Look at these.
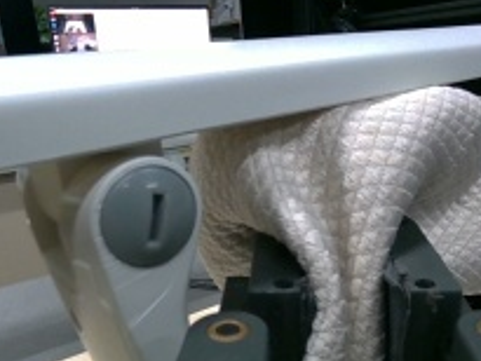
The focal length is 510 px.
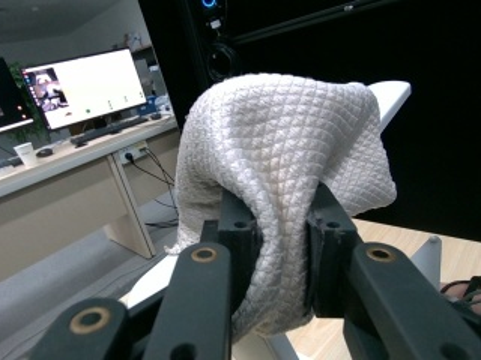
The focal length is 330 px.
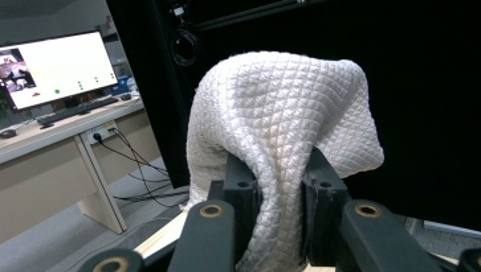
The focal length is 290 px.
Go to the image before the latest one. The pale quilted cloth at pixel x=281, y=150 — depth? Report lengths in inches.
approx. 3.6 in
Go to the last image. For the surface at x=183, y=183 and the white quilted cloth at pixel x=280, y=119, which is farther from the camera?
the surface at x=183, y=183
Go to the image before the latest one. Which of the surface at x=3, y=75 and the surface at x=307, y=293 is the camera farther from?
the surface at x=3, y=75
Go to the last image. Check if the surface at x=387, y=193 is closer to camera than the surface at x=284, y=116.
nope
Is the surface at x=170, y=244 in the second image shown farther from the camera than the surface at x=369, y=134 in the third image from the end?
yep
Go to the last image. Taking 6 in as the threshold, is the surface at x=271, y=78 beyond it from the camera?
nope
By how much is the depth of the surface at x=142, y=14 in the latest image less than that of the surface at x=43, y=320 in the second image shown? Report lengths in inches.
10.4 in
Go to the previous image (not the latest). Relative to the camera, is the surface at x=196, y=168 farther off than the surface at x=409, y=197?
nope
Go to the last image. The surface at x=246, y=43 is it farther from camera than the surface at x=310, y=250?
yep
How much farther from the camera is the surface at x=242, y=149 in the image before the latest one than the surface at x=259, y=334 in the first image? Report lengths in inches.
0.9 in
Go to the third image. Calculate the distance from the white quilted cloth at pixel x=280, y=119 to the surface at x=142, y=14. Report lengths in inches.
approx. 58.9 in
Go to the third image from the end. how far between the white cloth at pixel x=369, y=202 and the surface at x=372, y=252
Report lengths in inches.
approx. 0.3 in
